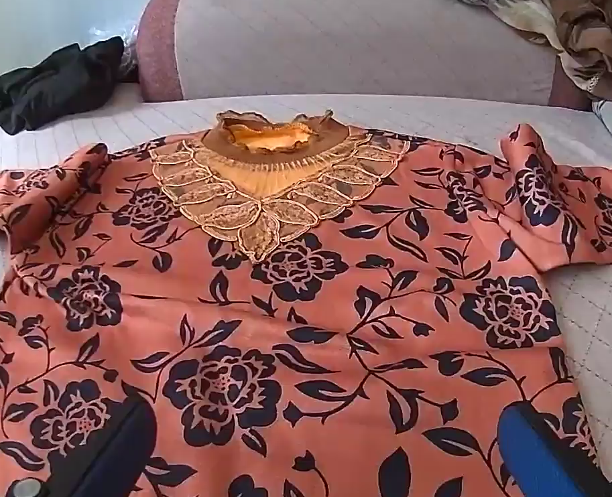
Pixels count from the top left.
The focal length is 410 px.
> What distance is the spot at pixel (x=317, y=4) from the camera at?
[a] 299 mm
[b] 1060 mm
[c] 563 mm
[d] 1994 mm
[c]
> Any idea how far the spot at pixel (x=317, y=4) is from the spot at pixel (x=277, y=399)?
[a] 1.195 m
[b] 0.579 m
[b]
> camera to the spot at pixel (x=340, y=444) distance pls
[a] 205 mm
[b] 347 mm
[a]
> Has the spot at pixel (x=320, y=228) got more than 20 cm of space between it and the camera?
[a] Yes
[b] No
[a]
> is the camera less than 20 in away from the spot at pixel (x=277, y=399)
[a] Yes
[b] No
[a]
